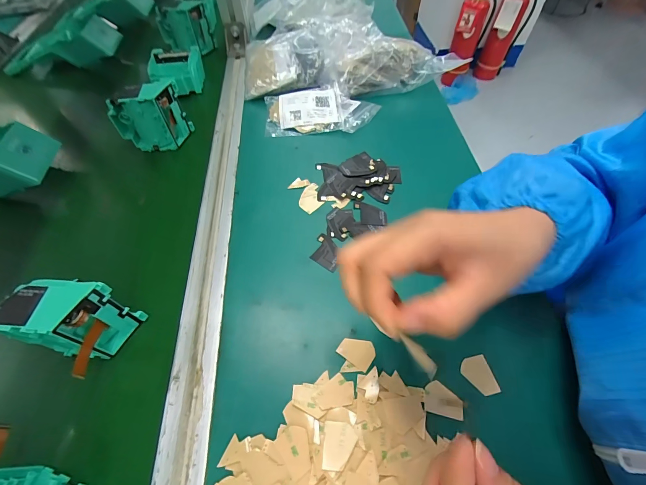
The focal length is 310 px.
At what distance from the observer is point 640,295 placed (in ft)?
0.65

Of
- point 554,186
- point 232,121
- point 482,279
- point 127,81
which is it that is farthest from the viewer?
point 127,81

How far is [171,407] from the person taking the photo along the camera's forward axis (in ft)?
0.79

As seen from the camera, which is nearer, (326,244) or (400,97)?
(326,244)

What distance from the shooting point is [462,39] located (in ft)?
5.07

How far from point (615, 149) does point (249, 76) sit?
44.7 centimetres

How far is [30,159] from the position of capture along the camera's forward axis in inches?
14.08

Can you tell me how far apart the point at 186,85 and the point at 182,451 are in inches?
18.73

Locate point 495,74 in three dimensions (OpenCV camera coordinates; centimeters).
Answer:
(102.1, -99.6, 182.2)

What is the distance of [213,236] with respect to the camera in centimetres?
33.0

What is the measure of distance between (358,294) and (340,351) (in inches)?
4.35

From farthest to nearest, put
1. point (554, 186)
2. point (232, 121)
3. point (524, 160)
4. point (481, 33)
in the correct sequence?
point (481, 33) > point (232, 121) > point (524, 160) > point (554, 186)

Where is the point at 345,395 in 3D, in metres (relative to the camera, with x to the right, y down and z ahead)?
(0.018, 0.120, 0.241)

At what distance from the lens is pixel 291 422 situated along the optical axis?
0.23m

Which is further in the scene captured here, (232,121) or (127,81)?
(127,81)

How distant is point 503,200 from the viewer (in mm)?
227

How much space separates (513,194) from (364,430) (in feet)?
0.66

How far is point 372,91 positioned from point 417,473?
464mm

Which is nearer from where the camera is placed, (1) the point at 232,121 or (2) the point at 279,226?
(2) the point at 279,226

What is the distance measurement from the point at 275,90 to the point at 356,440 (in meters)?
0.44

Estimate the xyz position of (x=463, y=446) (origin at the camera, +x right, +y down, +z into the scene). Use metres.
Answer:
(0.065, 0.095, 0.143)

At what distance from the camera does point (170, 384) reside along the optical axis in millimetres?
252

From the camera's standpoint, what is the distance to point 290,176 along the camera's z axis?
0.37 m
